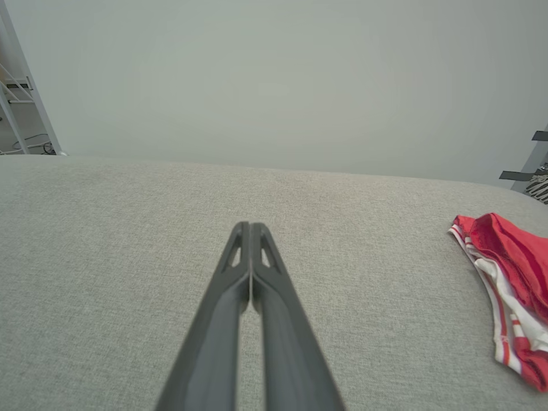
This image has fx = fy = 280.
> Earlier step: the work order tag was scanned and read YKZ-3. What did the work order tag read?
YKZ-3
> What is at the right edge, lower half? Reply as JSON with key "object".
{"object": "red and white cloth"}
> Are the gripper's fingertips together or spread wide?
Close together
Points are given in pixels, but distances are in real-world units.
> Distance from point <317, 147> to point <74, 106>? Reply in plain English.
About 64.6 cm, straight-line.
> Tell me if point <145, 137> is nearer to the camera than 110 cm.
Yes.
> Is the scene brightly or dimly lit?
Brightly lit
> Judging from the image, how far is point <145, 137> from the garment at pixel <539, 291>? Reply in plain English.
About 76.8 cm, straight-line.
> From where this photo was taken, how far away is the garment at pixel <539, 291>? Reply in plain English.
It's roughly 22.8 cm from the lens.
